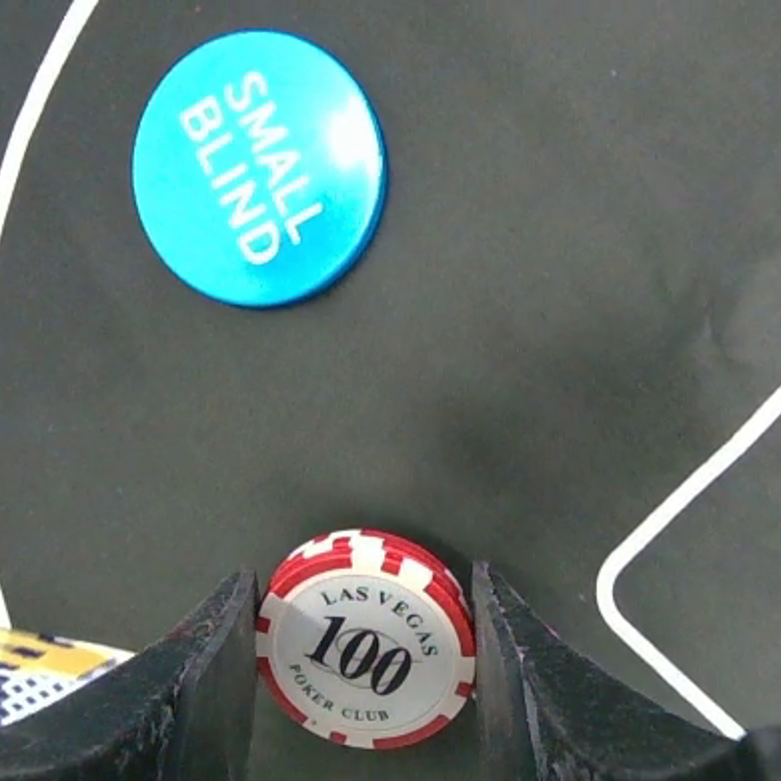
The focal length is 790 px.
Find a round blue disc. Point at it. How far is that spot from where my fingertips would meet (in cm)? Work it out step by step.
Where the fingertips would meet: at (369, 589), depth: about 14.9 cm
Round blue disc: at (261, 171), depth: about 15.0 cm
Ahead = object depth - fingertip depth = 15.0 - 14.9 = 0.1 cm
Right of the fingertips: about -2.1 cm
Down from the fingertips: about -8.0 cm
Distance = sqrt(ahead^2 + right^2 + down^2) = sqrt(0.1^2 + (-2.1)^2 + (-8.0)^2) = 8.3 cm
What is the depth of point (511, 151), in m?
0.145
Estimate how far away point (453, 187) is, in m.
0.148
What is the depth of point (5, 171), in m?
0.164
